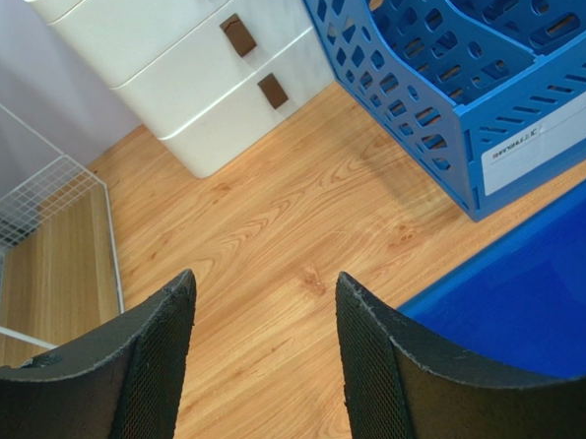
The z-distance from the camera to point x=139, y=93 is 42 cm.
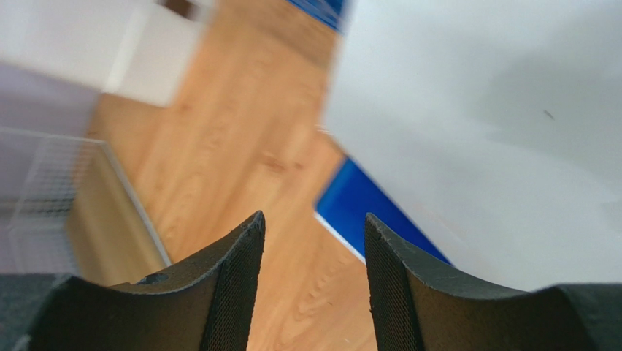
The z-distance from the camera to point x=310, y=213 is 30 cm.
